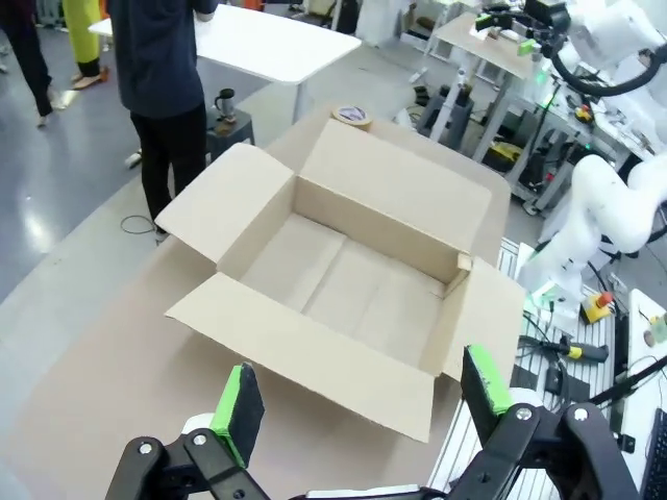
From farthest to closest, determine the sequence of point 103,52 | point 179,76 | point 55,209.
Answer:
point 103,52, point 55,209, point 179,76

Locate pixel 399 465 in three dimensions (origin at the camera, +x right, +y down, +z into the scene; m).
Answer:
(0.103, 0.315, 0.497)

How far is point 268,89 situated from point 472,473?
301.1 centimetres

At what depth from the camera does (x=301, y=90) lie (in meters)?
1.414

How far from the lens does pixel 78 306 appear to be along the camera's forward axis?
4.626ft

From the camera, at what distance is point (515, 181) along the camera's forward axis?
220.9 cm

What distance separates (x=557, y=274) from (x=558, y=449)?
903 millimetres

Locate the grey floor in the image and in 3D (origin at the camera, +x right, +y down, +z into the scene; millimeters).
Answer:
(41,225), at (-1575, -156, 1619)

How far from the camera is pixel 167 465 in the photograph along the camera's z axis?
9.1 centimetres

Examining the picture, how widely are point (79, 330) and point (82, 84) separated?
222.0 centimetres

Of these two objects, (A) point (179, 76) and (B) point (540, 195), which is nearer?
(A) point (179, 76)

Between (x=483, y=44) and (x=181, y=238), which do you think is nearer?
(x=181, y=238)

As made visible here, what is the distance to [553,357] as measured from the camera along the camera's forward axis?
2.659 ft

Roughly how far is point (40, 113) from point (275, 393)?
9.154 feet

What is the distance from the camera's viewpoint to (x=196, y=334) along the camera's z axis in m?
0.566

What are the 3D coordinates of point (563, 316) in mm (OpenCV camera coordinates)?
(634, 169, 884)

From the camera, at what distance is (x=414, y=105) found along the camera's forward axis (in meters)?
3.045

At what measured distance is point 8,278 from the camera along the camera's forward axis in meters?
1.397
